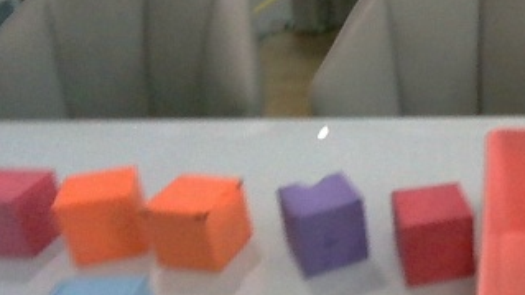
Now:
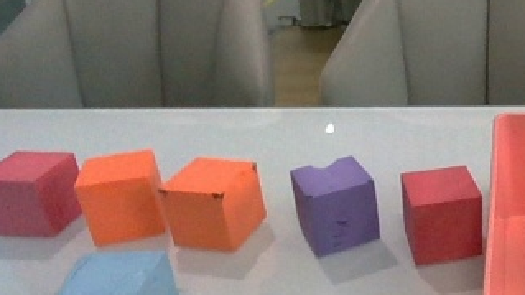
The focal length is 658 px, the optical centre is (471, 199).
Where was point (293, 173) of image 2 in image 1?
[280, 191]
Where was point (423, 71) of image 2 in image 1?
[415, 79]
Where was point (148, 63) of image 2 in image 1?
[135, 73]
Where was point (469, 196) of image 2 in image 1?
[460, 216]
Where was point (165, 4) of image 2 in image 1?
[152, 12]
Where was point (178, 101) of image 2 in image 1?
[166, 111]
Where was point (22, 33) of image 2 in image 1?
[5, 43]
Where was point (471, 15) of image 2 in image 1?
[463, 23]
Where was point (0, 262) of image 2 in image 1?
out of view
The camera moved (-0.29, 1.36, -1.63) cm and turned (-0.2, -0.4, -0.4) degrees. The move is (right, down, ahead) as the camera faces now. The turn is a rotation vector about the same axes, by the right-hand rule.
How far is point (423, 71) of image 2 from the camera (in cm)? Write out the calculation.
Match in image 1: (415, 79)
Lens distortion: small
Without the rotation = (415, 79) rotated by (0.2, 0.4, 0.4) degrees = (420, 76)
Parallax in y = 76 − 71 = 5 px, too small to triangulate
Estimated depth ≈ 105.5 cm
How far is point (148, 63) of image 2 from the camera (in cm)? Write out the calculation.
Match in image 1: (135, 73)
Lens distortion: small
Without the rotation = (135, 73) rotated by (0.2, 0.4, 0.4) degrees = (141, 69)
Parallax in x = 141 − 148 = -7 px, too small to triangulate
Estimated depth ≈ 110.5 cm
